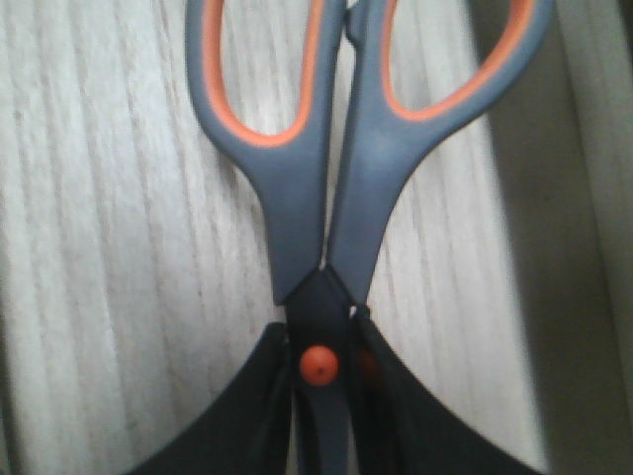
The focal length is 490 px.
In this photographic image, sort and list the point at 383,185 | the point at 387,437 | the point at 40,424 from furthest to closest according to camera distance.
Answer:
the point at 40,424, the point at 383,185, the point at 387,437

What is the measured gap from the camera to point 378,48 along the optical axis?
9.6 centimetres

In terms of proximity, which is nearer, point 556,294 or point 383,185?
point 383,185

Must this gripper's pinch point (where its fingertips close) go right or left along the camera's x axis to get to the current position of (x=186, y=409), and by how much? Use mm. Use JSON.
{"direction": "left", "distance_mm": 41}

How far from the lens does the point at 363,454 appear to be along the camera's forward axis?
0.095 m

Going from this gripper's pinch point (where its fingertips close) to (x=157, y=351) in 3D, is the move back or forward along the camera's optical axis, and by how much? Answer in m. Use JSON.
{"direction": "forward", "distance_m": 0.027}

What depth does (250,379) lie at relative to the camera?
0.087 m

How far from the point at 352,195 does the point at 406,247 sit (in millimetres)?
75

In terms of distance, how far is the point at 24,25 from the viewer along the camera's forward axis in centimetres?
14.0

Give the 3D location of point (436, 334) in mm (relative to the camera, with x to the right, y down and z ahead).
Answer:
(44, 39, 173)

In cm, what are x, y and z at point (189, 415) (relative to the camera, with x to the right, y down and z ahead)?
(-3.7, 5.6, 14.6)

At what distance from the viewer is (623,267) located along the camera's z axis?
0.630 ft

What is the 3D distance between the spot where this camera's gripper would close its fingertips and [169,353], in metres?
0.054

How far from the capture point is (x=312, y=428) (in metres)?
0.110

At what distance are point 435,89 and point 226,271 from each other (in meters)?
0.100

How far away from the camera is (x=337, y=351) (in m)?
0.108

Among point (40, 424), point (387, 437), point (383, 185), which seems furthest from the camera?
point (40, 424)

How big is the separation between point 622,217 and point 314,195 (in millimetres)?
150

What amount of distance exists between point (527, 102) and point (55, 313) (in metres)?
0.179

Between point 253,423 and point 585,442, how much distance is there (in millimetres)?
168

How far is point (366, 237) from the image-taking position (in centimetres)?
10.4

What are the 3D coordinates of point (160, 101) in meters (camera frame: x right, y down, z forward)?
(-0.047, -0.038, 0.149)

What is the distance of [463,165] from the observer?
0.181 m

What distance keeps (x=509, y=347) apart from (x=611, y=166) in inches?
3.24

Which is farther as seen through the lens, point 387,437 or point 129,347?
point 129,347

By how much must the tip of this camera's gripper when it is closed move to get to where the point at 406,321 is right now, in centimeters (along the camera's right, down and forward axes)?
(2.9, 0.1, 5.3)
